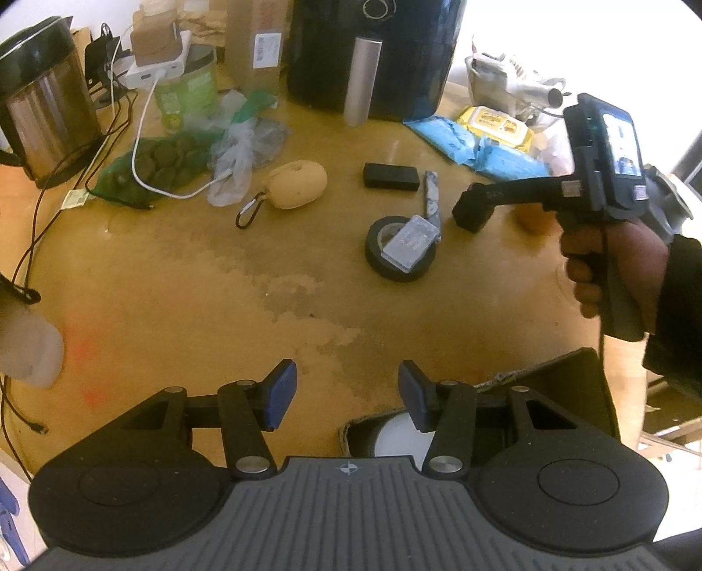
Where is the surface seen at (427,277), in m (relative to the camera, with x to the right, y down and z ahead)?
(0.082, -0.018, 0.335)

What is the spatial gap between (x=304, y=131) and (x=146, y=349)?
1.171 feet

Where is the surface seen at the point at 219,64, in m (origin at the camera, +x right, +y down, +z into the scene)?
(-0.277, -0.491, 0.533)

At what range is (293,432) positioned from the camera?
0.25 metres

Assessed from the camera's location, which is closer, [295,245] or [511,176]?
[295,245]

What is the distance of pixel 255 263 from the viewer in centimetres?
31.6

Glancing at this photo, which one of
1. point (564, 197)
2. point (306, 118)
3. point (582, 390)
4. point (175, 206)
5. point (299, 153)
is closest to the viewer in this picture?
point (564, 197)

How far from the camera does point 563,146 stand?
0.41 m

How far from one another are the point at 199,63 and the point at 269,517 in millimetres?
484

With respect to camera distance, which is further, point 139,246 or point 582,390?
point 139,246

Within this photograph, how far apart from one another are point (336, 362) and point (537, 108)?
0.52 metres

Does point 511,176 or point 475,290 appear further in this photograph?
point 511,176

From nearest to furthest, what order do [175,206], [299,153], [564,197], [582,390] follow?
[564,197], [582,390], [175,206], [299,153]

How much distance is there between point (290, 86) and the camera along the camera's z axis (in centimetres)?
44.3

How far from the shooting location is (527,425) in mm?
67

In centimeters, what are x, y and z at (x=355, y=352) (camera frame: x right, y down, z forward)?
(0.6, 5.2, 28.7)

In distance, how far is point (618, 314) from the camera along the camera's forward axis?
0.19m

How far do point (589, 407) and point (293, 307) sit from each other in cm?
29.8

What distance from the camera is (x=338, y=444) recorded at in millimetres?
247

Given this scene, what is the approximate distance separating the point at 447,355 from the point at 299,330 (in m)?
0.14

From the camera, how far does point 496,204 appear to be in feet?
0.84

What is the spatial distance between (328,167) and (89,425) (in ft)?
1.31

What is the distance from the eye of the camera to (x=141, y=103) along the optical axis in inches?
17.55
